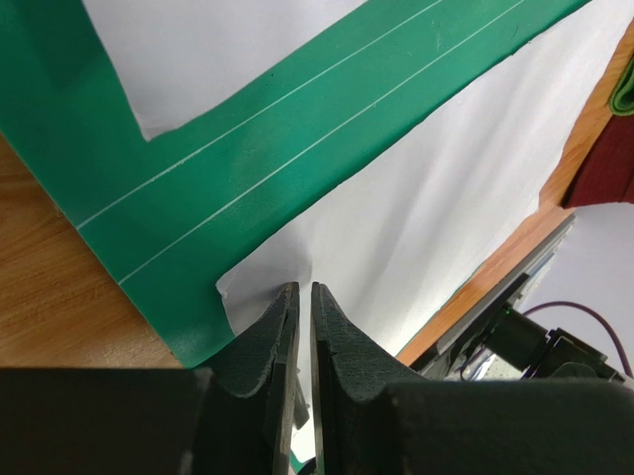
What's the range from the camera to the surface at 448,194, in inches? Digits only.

8.6

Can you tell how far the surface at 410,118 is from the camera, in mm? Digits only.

149

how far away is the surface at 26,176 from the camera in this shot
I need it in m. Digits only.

0.069

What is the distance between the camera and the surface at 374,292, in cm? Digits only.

21.5

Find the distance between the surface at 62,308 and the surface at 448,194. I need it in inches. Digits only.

7.2

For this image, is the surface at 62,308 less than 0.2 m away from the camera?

yes

